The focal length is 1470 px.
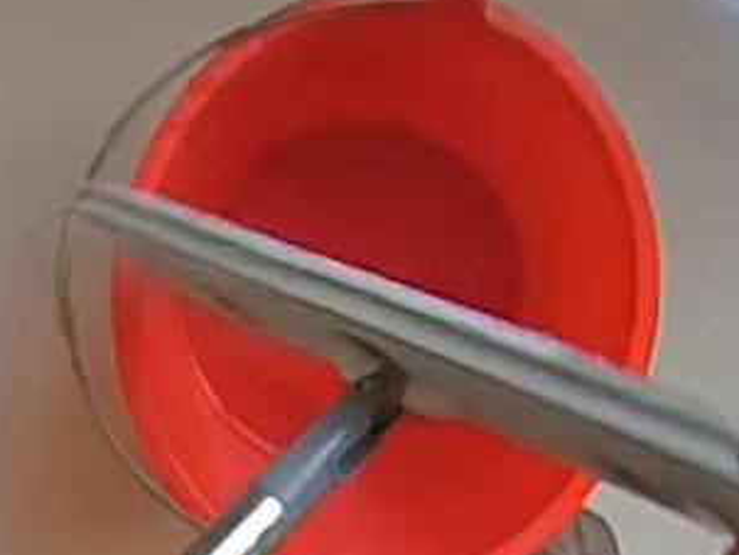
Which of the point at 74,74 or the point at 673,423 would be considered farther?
the point at 74,74

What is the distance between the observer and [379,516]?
880mm

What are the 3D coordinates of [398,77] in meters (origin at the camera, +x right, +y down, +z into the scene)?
(0.017, -0.116, 0.863)

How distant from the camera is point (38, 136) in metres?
1.112

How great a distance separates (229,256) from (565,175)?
0.292m

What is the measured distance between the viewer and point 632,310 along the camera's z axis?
816 millimetres

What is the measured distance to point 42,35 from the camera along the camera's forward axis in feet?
3.598

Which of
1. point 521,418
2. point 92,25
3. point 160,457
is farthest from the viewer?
point 92,25

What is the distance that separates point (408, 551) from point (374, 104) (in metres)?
0.270

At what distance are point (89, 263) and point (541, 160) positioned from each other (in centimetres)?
26.3

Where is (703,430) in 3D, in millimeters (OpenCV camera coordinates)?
(101, 46, 443)

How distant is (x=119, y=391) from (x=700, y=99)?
589 millimetres

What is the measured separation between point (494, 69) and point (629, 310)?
6.03 inches

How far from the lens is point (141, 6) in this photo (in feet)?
3.719

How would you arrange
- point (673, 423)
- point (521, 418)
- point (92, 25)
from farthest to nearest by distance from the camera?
1. point (92, 25)
2. point (521, 418)
3. point (673, 423)

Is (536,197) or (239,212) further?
(239,212)

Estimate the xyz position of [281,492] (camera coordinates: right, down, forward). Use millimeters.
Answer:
(-34, 84, 571)

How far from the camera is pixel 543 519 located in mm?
812

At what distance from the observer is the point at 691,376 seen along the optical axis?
1.149 metres

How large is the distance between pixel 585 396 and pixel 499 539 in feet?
1.208

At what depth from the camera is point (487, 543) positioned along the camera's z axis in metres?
0.837

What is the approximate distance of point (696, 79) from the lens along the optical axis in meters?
1.191

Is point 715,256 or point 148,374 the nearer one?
point 148,374
